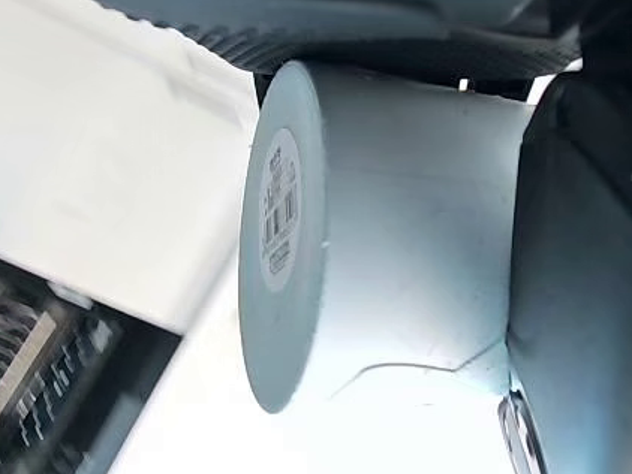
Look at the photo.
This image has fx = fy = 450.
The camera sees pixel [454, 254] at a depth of 7 centimetres.
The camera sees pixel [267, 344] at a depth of 9 centimetres.
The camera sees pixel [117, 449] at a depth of 81 centimetres.
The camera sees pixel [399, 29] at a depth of 6 centimetres.
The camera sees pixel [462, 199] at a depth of 7 centimetres.
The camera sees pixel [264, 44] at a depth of 7 centimetres.
